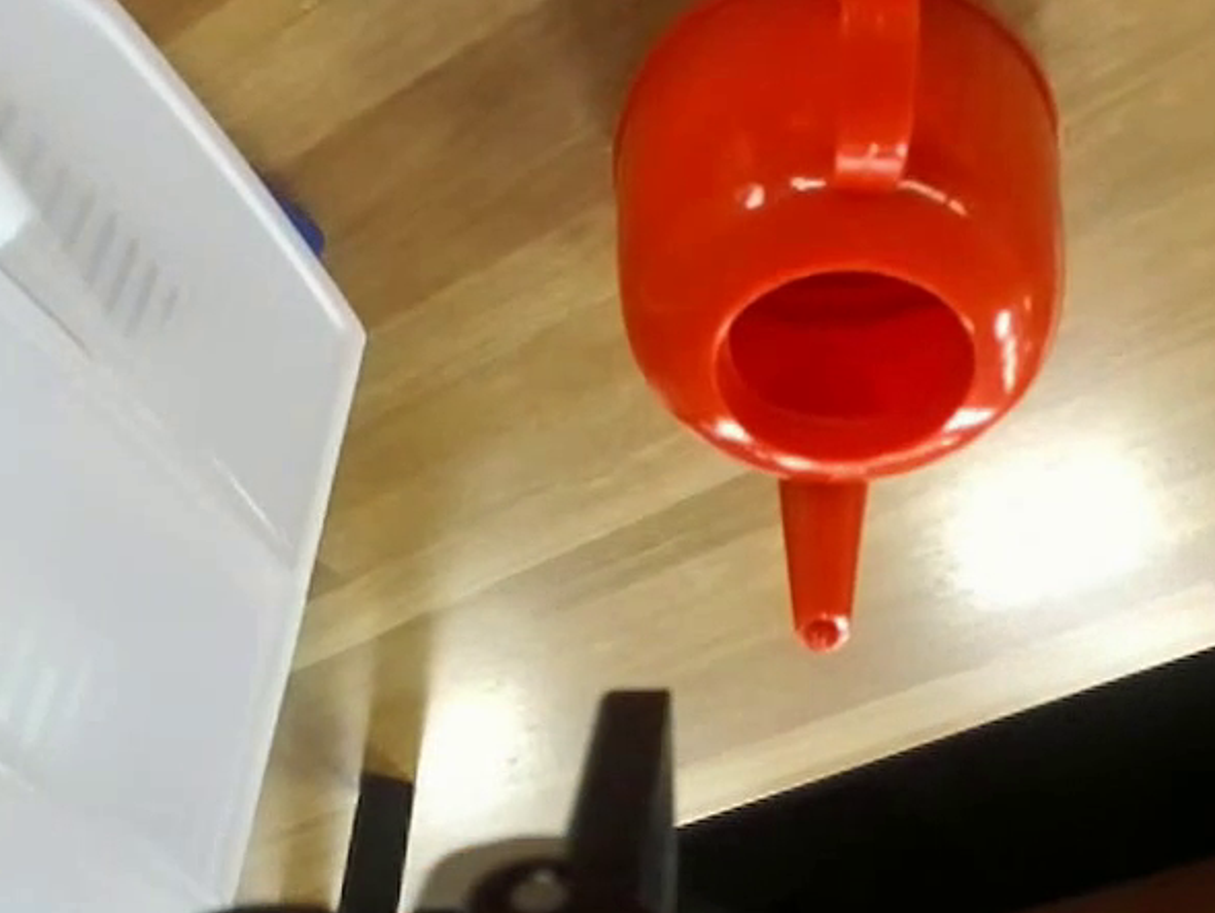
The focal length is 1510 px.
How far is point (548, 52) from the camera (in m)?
0.385
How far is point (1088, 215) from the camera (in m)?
0.426
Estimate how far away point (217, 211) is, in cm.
32.5
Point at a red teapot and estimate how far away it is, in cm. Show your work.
Position in the image: (727, 229)
Endpoints: (645, 376), (1060, 131)
Apparent size = sqrt((1060 - 645)**2 + (376 - 131)**2) = 482 px
Actual size ~ 11.3 cm
Distance = focal length * actual size / apparent size = 1510 * 11.3 / 482 = 35.4 cm
